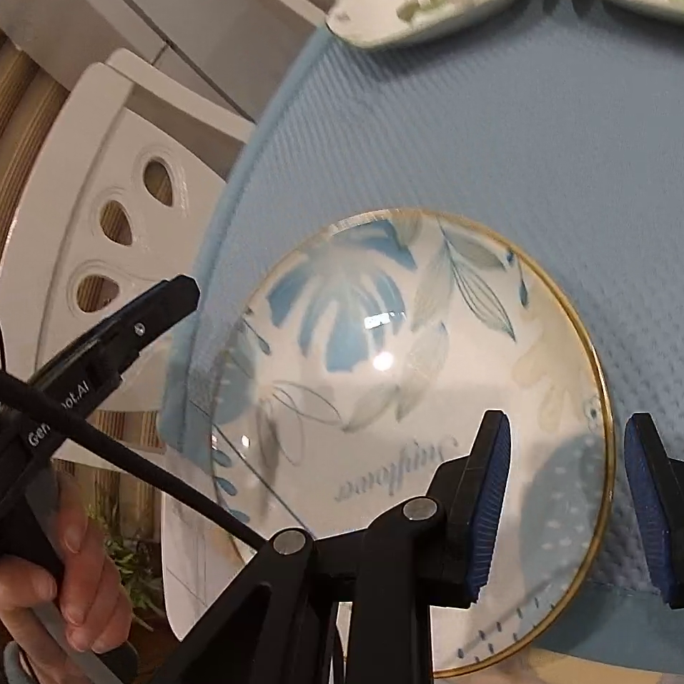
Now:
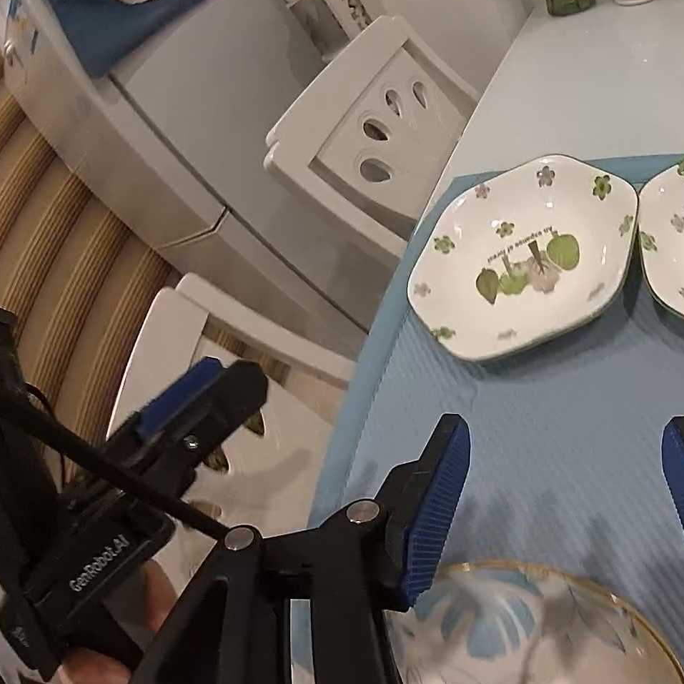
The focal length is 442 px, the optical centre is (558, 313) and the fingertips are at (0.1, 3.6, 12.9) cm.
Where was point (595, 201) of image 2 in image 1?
out of view
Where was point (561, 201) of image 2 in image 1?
out of view
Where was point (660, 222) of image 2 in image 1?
out of view
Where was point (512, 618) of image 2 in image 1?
[377, 305]
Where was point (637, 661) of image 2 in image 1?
[533, 353]
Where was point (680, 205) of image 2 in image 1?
out of view
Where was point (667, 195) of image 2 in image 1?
out of view
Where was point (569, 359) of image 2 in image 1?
[479, 50]
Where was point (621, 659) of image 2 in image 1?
[510, 351]
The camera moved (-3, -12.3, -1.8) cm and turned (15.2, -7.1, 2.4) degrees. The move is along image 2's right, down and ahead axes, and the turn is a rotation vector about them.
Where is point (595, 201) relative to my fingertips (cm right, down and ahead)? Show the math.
In image 1: out of view, so can't triangulate
Estimated depth ≈ 33.5 cm
Right of the camera ≈ 2.8 cm
Down from the camera ≈ -8.7 cm
Offset = (right, down, depth) − fingertips = (2.8, -8.7, 33.5) − (0.1, 3.6, 12.9) = (2.7, -12.3, 20.6) cm
Is that point where the fingertips would close? no
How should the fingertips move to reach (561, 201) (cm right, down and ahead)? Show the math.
In image 1: out of view, so can't triangulate
Estimated depth ≈ 35.6 cm
Right of the camera ≈ 0.2 cm
Down from the camera ≈ -9.3 cm
Offset = (right, down, depth) − fingertips = (0.2, -9.3, 35.6) − (0.1, 3.6, 12.9) = (0.1, -12.9, 22.7) cm
Is that point where the fingertips would close? no
